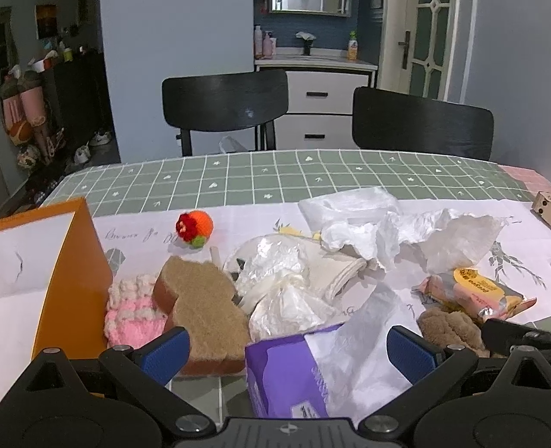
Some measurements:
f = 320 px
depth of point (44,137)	2202 mm.
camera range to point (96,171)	644 mm.
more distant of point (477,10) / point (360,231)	Point (477,10).
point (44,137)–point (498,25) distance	3129 mm.
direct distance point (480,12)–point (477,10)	26 mm.
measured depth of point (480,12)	828 mm.
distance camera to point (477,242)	319 mm.
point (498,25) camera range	756 mm.
